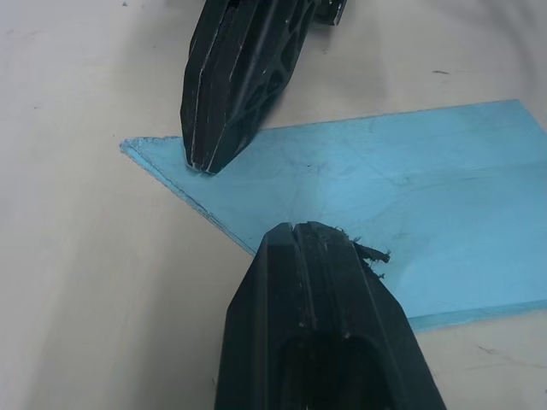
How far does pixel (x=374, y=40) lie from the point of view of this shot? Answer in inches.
~6 in
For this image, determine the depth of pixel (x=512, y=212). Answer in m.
~0.10 m
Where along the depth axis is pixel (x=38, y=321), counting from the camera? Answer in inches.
~4 in
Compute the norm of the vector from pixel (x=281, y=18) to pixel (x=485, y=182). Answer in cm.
~8 cm
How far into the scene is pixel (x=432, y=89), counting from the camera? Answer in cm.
~13 cm
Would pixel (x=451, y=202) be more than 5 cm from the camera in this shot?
yes
